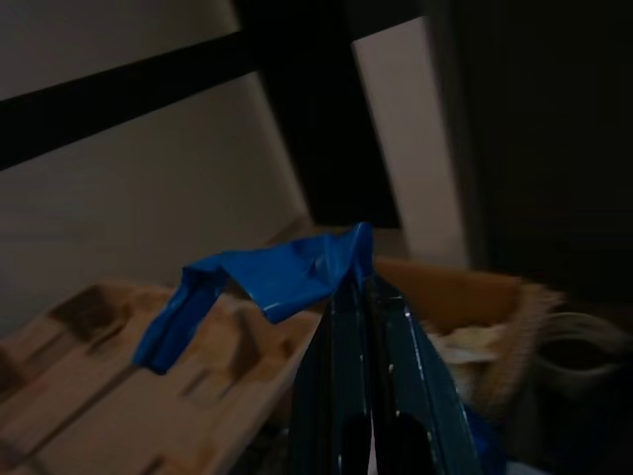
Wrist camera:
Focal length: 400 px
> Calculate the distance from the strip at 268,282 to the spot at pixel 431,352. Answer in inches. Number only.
2.1
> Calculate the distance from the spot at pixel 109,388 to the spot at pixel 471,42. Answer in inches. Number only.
35.1
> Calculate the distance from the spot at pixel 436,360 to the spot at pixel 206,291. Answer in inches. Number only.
3.3
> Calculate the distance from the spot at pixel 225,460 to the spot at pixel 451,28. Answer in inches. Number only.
35.8
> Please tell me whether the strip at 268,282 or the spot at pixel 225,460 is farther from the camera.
spot at pixel 225,460
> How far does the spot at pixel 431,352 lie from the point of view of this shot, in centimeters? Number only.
7.6
